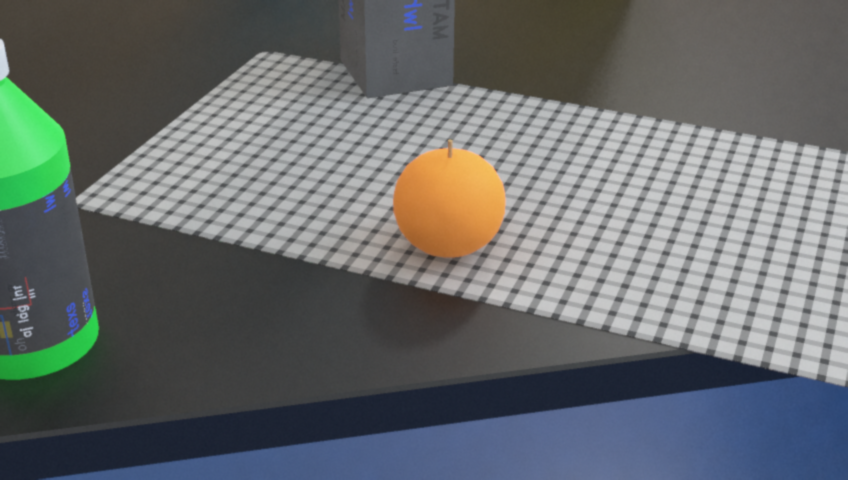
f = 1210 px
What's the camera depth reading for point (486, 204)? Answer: 65.7 cm
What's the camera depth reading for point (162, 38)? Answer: 95.0 cm
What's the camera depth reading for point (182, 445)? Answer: 58.3 cm
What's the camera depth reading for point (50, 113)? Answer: 84.0 cm
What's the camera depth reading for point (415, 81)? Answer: 86.4 cm
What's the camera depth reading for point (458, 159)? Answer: 66.4 cm
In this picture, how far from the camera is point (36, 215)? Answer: 55.7 cm
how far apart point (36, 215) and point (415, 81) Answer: 36.6 cm
